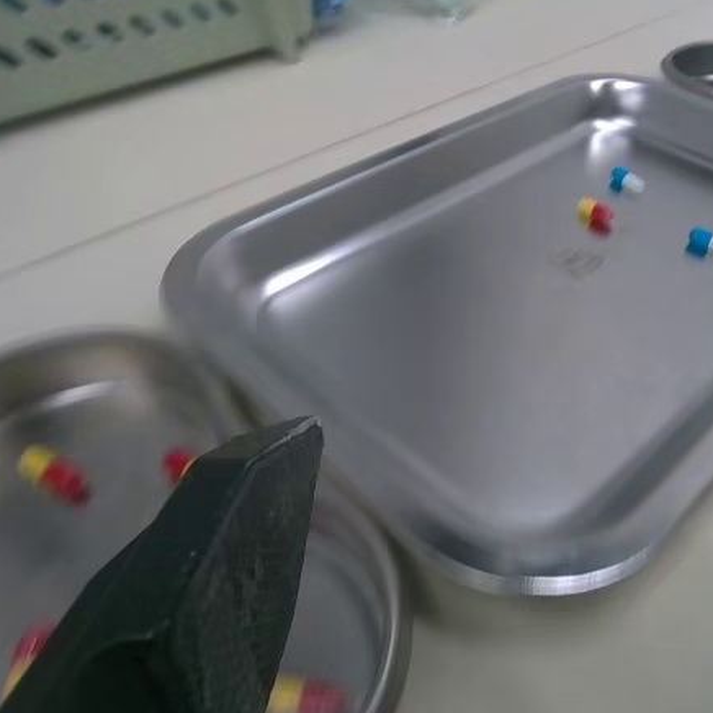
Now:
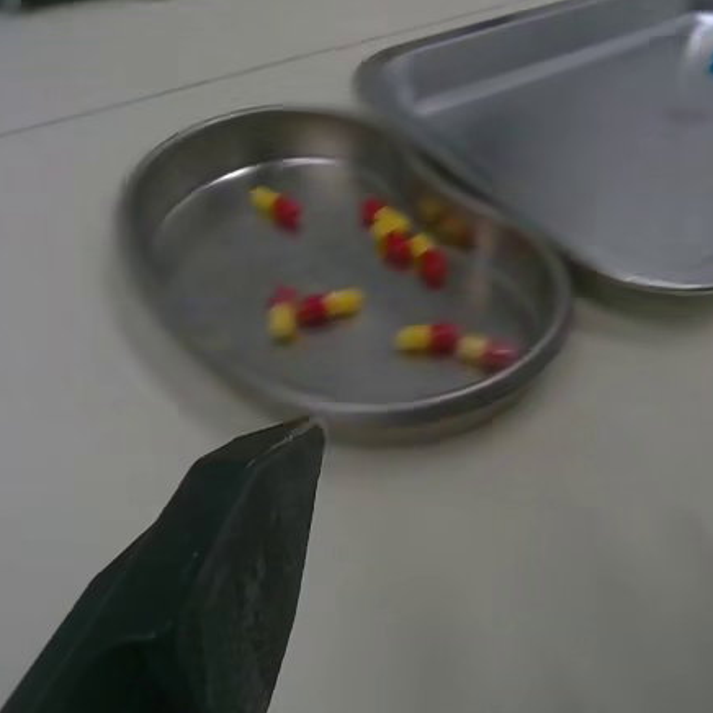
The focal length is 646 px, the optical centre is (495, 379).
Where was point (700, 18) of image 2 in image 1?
[597, 125]
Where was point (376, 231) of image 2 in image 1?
hidden
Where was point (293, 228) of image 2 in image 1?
[74, 502]
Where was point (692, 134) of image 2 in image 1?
[590, 285]
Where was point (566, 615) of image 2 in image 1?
out of view
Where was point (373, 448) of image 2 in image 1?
out of view
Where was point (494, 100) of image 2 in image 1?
[357, 263]
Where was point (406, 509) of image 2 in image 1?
out of view
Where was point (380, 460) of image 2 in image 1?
out of view
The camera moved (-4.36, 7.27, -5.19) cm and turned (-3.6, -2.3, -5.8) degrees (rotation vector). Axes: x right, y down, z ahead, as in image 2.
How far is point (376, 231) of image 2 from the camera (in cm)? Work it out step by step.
Same point in image 1: hidden, so can't triangulate
Estimated depth ≈ 24.7 cm
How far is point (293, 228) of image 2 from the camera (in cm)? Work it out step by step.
Same point in image 1: (74, 502)
Lens distortion: small
With the camera's turn undone = (74, 502) rotated by (3.6, 2.3, 5.8) degrees = (105, 418)
Parallax in y = 418 - 228 = 190 px
Pixels from centre = 418 - 379 = 39 px
Depth = (focal length * move down - pixels from centre * move ahead) / parallax = (646 * 7.27 - 39 * (-5.19)) / 190 = (4696.42 - (-202.41)) / 190 = 4898.83 / 190 = 25.8 cm
